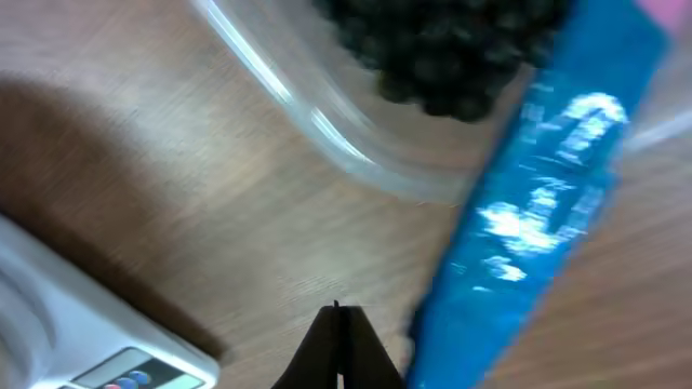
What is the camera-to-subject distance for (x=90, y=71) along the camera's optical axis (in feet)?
0.467

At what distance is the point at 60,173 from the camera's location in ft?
0.550

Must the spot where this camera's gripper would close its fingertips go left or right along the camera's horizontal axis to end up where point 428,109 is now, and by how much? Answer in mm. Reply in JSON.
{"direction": "right", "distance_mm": 23}

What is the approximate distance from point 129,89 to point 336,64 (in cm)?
8.7

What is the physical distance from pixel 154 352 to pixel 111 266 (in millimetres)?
56

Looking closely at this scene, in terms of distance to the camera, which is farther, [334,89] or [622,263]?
[622,263]

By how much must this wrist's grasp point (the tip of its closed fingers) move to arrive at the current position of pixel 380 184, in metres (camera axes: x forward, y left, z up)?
(0.066, -0.017, 0.039)

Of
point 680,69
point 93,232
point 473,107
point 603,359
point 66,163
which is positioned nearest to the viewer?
point 473,107

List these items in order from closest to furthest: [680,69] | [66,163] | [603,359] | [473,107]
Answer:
[473,107]
[680,69]
[66,163]
[603,359]

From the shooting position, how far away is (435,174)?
0.513 feet

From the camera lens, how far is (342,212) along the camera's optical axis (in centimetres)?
16.9

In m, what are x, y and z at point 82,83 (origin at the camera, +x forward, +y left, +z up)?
(0.145, 0.109, 0.046)

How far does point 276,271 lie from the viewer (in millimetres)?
191

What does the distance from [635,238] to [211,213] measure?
0.677ft

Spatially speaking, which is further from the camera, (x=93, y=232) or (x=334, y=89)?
(x=93, y=232)

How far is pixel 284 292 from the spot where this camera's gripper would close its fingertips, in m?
0.111

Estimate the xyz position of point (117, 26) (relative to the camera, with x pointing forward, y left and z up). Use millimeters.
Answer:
(133, 86, 64)

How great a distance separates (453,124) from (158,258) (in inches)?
6.59

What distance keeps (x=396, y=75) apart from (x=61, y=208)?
0.607ft

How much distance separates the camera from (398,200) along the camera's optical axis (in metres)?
0.164

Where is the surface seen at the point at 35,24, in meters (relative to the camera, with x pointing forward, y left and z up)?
(0.134, 0.119, 0.066)

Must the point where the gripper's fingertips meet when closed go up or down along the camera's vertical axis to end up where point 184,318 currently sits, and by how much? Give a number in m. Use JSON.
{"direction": "down", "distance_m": 0.042}

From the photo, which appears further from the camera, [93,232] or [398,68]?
[93,232]

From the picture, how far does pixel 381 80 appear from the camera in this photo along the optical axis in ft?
0.300

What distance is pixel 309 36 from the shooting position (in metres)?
0.131

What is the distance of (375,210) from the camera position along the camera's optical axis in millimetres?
167
